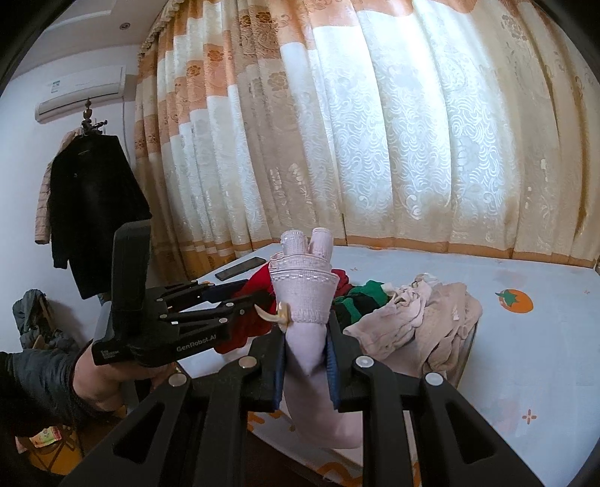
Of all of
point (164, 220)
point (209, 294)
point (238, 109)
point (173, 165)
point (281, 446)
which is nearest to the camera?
point (281, 446)

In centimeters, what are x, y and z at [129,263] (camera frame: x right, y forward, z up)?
(-11.5, 12.2, -0.4)

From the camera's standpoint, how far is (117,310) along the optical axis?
0.12 m

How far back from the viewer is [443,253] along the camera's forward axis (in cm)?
52.1

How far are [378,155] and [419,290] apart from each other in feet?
1.30

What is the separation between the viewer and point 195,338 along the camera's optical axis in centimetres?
15.0

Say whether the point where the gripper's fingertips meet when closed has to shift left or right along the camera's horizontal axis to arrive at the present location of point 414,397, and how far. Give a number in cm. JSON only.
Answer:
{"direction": "right", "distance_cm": 3.7}

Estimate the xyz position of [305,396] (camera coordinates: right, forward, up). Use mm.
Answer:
(1, 94, -64)

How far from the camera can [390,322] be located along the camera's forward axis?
0.26 meters

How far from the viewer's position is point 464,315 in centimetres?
22.1

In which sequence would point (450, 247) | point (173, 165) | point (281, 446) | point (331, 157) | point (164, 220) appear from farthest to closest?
point (164, 220), point (173, 165), point (331, 157), point (450, 247), point (281, 446)

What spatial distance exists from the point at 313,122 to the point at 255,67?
32.1 cm

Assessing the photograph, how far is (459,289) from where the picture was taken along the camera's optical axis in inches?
9.56

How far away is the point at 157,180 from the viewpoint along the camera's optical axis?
1.27 metres

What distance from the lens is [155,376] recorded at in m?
0.16

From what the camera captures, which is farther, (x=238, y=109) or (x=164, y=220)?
(x=164, y=220)

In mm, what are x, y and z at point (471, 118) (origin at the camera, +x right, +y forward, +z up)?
(364, 328, 301)

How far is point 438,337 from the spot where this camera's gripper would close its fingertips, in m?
0.17

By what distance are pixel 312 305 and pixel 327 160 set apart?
598mm

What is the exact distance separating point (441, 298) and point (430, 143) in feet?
1.26

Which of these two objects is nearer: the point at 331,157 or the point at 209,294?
the point at 209,294

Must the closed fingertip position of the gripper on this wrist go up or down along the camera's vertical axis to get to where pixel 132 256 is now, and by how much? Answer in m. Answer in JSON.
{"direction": "up", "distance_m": 0.038}

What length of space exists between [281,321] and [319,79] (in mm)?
674

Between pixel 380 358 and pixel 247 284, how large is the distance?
175mm

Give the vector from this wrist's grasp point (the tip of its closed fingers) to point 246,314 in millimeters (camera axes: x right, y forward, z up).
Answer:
(-56, 88, -19)

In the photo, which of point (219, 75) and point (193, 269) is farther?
point (193, 269)

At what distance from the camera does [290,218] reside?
2.622 feet
